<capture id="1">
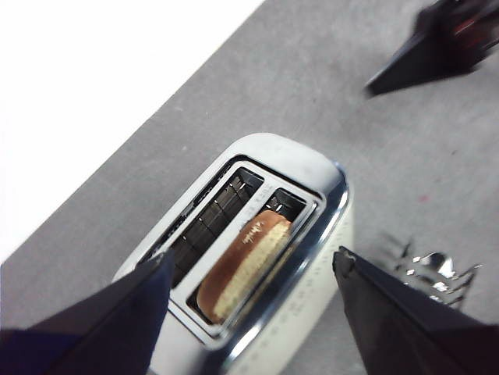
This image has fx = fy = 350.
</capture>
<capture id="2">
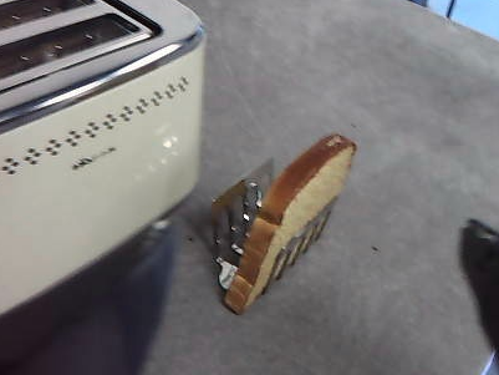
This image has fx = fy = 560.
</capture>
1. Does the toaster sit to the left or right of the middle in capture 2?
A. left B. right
A. left
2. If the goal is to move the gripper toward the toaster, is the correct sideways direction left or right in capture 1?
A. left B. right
B. right
